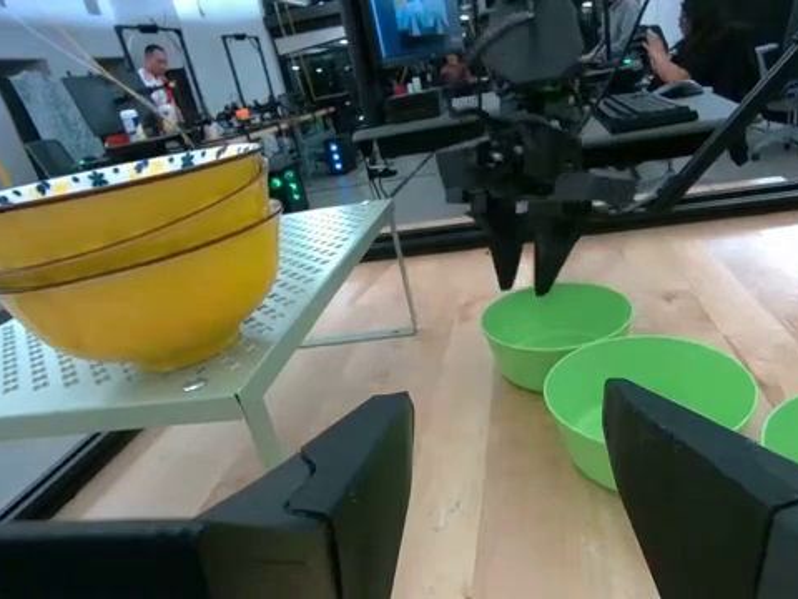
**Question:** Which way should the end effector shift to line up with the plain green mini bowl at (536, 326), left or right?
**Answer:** right

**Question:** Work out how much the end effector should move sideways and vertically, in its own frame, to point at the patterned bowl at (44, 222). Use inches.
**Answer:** 5.6 to the left, then 0.9 up

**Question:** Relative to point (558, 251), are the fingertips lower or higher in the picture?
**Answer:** lower

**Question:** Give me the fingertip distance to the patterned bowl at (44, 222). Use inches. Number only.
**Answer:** 6.4

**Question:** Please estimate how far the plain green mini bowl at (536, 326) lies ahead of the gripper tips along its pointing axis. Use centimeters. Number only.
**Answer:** 34.6

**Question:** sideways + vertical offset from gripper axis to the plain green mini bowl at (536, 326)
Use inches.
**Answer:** 2.4 to the right, then 4.9 down

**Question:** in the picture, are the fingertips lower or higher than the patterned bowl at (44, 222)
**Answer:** lower

